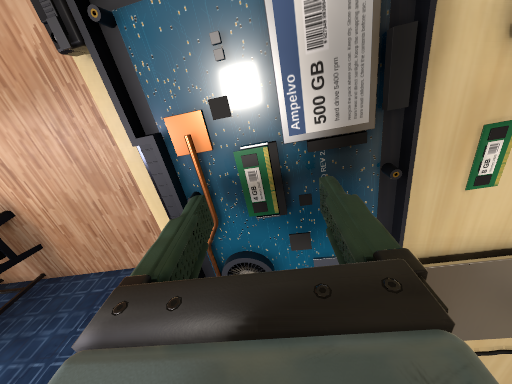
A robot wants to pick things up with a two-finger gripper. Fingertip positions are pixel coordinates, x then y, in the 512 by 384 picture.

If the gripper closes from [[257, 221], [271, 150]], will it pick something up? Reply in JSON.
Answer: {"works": false, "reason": "finger_hits_object"}

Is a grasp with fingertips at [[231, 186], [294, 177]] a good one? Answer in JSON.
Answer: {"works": true}

